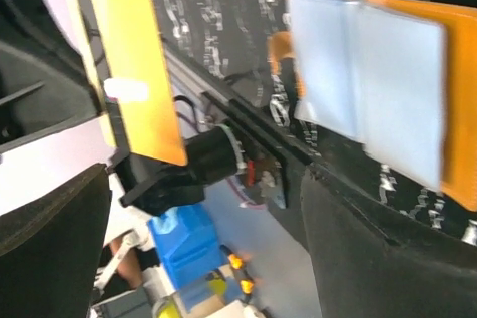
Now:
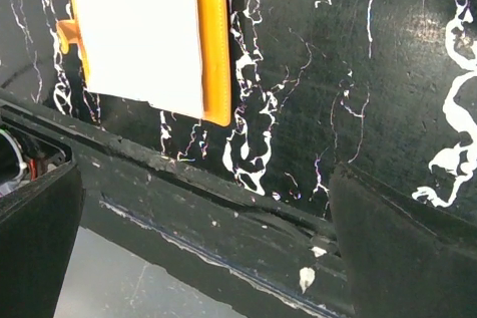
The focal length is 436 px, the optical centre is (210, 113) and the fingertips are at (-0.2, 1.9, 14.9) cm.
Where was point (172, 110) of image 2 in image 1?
[393, 167]
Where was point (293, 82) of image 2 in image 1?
out of view
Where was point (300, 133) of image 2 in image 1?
out of view
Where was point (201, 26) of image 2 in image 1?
[448, 73]
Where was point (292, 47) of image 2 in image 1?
out of view
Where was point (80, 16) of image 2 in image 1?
[294, 31]
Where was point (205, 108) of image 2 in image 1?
[444, 179]
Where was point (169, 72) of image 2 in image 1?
[394, 120]
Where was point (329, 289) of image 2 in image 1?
out of view
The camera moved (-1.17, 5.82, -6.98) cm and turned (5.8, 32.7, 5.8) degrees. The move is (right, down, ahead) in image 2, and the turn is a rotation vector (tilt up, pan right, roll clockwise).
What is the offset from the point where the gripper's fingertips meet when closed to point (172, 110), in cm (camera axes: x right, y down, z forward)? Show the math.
In image 1: (393, 167)
Lens distortion: small
Without the rotation = (393, 167) rotated by (-5.8, -32.7, -5.8) degrees = (141, 203)
Shift in y = 203 - 110 = 93 px
Pixels from centre = 203 - 113 = 90 px
Depth = (focal length · move down - pixels from centre · move ahead) / shift = (436 · 5.82 - 90 · (-6.98)) / 93 = (2537.52 - (-628.2)) / 93 = 3165.72 / 93 = 34.0 cm
Right of the camera = (x - centre x) · depth / focal length = (172 - 210) · 34.0 / 436 = -3.0 cm
Down from the camera = (y - centre y) · depth / focal length = (110 - 113) · 34.0 / 436 = -0.2 cm
Offset = (right, down, depth) - fingertips = (-3.0, -0.2, 34.0) - (-0.2, 1.9, 14.9) = (-2.8, -2.1, 19.1) cm
Between the fingers? no
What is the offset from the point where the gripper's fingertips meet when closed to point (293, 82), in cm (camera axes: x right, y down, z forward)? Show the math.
In image 1: out of view, so can't triangulate
Depth by eye ≈ 28.8 cm
Right of the camera = (x - centre x) · depth / focal length = (293 - 210) · 28.8 / 436 = 5.5 cm
Down from the camera = (y - centre y) · depth / focal length = (82 - 113) · 28.8 / 436 = -2.0 cm
Offset = (right, down, depth) - fingertips = (5.5, -2.0, 28.8) - (-0.2, 1.9, 14.9) = (5.7, -3.9, 13.9) cm
Between the fingers? no
